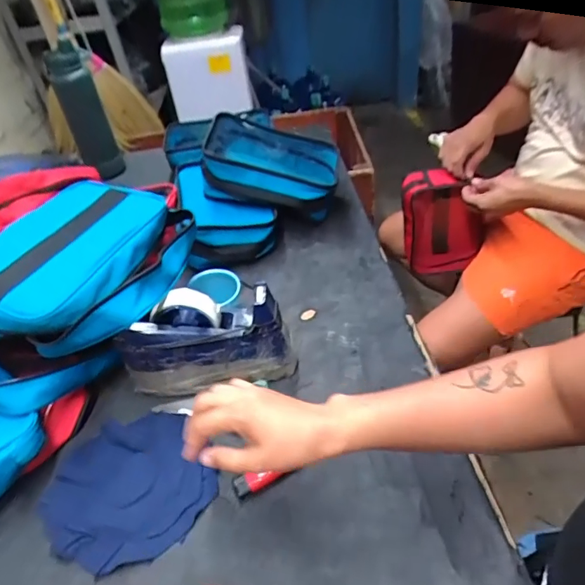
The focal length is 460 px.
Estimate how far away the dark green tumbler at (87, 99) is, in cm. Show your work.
Endpoints: (58, 37), (116, 176)
Actual span ≈ 35.4 cm
Span in the image = √((116 − 58)² + (176 − 37)²) = 151 px
Depth = focal length × actual span / span in the image = 460 × 35.4 / 151 = 107.8 cm
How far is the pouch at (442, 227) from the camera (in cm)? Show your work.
Endpoints: (441, 167), (441, 273)
Actual span ≈ 23.6 cm
Span in the image = 273 − 167 = 106 px
Depth = focal length × actual span / span in the image = 460 × 23.6 / 106 = 102.4 cm
